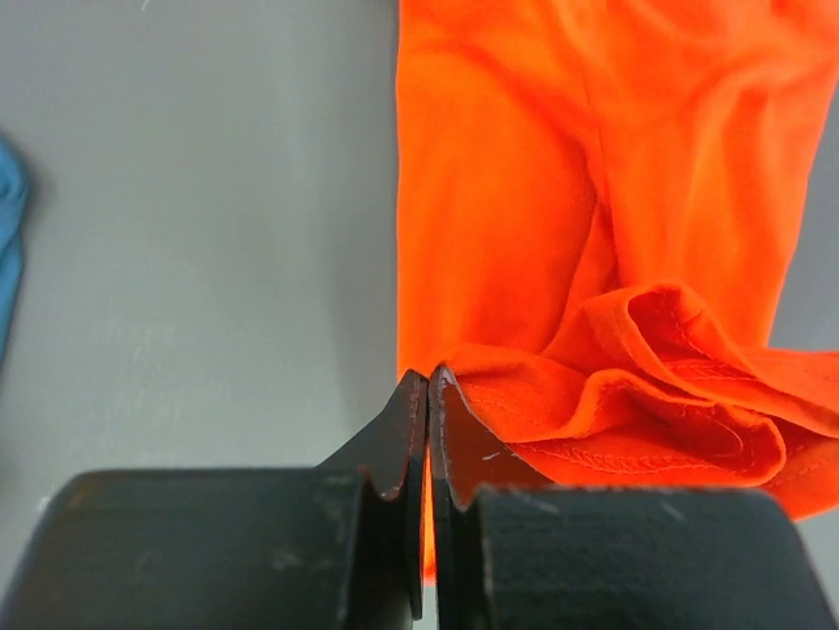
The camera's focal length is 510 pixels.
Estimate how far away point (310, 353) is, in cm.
23.3
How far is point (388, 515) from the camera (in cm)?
4.5
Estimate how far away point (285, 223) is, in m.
0.219
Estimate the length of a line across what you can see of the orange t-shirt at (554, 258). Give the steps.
True size ≈ 17.4 cm
Edges: (399, 258), (789, 258)
Size in the image = 789 − 399 = 390 px
